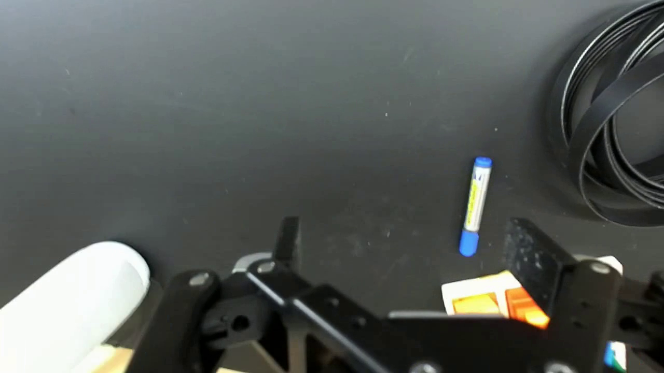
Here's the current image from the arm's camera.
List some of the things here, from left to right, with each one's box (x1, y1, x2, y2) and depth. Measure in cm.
- white cylindrical object: [0, 241, 150, 373]; 44.5 cm
- blue and white marker: [459, 157, 492, 257]; 46.9 cm
- black coiled strap: [548, 0, 664, 226]; 37.2 cm

